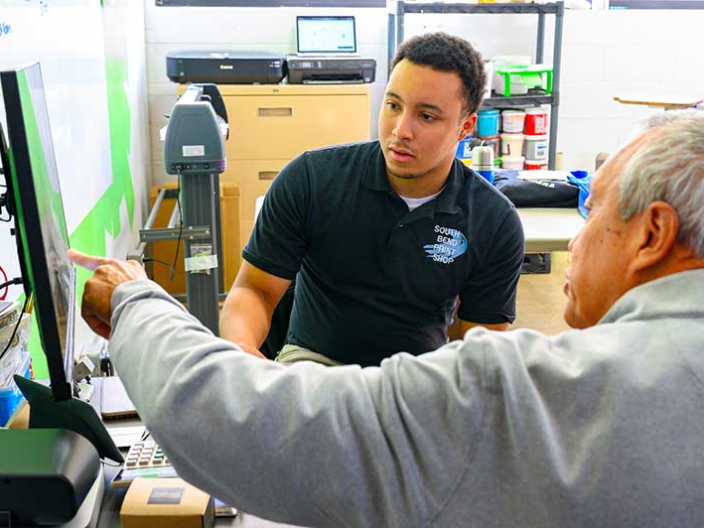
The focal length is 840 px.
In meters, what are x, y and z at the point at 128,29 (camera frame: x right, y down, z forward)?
(-1.07, -1.12, 4.04)

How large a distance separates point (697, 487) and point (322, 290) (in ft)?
4.17

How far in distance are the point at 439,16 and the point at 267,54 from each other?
1.18m

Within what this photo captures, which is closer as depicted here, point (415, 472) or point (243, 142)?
point (415, 472)

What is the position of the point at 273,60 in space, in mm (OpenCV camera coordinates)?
(-400, -1042, 4298)

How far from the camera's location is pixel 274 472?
0.78m

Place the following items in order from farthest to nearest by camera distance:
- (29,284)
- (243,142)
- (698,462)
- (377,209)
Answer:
(243,142) → (377,209) → (29,284) → (698,462)

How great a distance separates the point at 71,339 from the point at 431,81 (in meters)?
1.05

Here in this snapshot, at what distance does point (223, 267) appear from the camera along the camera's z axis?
4127 mm

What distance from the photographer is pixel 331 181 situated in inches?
75.0

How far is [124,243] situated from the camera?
3603mm

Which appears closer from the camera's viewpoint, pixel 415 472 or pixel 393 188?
pixel 415 472

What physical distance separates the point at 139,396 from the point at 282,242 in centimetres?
104

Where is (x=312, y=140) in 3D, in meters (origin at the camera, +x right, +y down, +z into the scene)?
(-0.21, -0.65, 4.44)

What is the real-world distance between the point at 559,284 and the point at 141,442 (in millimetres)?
3766

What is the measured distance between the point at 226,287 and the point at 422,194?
8.10 feet

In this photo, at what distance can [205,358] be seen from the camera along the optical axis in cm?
83

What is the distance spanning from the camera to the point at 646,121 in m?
0.96

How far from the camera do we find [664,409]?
74cm

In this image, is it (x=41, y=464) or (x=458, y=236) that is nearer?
(x=41, y=464)

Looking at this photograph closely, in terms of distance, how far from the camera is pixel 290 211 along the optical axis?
1871 mm

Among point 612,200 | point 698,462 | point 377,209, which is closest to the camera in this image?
point 698,462

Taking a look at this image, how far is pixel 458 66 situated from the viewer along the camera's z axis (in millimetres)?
1894
